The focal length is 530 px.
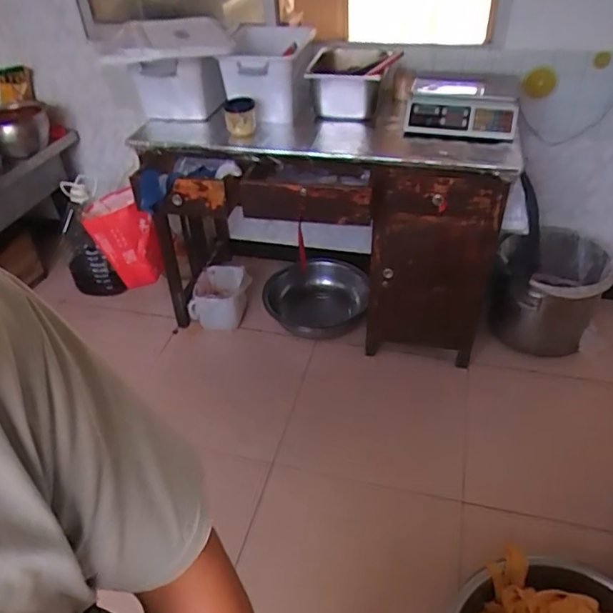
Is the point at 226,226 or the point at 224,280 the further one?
the point at 226,226

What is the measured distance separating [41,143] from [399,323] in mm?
1656

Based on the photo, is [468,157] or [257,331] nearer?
[468,157]

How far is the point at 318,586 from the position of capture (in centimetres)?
147.2

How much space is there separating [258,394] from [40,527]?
1.72 meters

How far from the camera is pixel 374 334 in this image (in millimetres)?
2003

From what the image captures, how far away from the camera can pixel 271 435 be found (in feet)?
5.86

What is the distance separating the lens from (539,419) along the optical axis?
1.78 meters

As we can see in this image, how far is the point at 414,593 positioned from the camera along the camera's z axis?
4.689 ft

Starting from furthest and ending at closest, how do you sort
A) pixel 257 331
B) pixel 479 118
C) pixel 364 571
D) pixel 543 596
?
pixel 257 331, pixel 479 118, pixel 364 571, pixel 543 596

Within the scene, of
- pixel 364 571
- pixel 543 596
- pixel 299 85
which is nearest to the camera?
pixel 543 596

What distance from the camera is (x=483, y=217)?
1583 mm

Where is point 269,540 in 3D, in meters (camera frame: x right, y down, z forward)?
(-0.107, 0.682, 1.554)

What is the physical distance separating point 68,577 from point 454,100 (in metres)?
1.74

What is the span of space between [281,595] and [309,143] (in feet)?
4.26

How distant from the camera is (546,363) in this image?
6.342ft

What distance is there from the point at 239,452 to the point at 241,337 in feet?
1.66

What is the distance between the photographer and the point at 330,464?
171.5 centimetres

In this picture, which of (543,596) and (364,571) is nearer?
(543,596)

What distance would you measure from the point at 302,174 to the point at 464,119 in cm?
54.8

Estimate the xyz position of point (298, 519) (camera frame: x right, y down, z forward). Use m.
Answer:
(-0.025, 0.635, 1.593)

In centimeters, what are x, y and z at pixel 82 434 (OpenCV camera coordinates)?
(-11.7, 6.7, 27.9)

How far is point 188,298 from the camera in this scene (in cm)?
209.5
